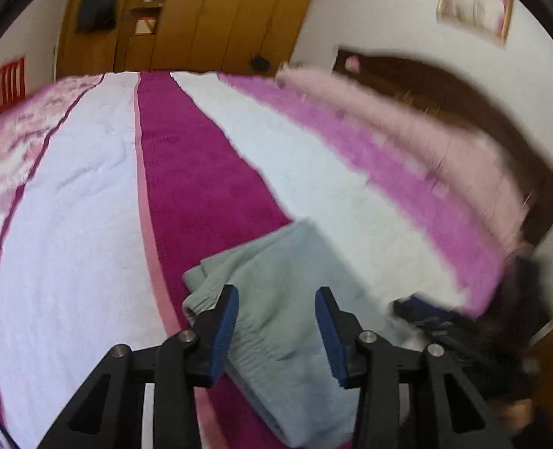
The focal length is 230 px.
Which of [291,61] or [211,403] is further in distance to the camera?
[291,61]

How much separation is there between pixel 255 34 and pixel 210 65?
62.3 centimetres

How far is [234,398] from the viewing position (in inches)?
5.57

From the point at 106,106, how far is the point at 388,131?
3.458ft

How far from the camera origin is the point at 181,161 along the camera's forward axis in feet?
1.149

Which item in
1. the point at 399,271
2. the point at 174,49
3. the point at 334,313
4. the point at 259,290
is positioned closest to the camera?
the point at 334,313

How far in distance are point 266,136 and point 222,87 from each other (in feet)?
1.785

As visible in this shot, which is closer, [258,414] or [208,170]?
[258,414]

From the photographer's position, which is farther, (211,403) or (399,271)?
(399,271)

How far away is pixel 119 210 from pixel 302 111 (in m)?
0.810

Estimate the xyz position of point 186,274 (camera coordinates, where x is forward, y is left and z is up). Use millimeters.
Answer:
(208, 86, -47)

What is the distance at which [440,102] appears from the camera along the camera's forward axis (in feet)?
3.324

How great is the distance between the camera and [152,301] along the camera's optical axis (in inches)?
7.01

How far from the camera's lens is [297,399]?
13.8 centimetres

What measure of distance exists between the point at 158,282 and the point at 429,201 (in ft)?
2.248

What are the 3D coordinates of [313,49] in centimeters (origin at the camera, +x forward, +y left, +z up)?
(199.4, -40.9, 189.5)

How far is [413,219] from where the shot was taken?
1.498 feet

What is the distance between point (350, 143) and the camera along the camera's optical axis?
0.700 metres

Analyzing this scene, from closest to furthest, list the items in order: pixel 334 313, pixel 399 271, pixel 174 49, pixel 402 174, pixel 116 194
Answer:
pixel 334 313 → pixel 116 194 → pixel 399 271 → pixel 402 174 → pixel 174 49

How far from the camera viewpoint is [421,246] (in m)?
0.387

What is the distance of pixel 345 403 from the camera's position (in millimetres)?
141

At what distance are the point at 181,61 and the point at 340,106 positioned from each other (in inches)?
76.91

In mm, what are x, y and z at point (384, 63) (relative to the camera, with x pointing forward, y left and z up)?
(1276, -792, 1187)
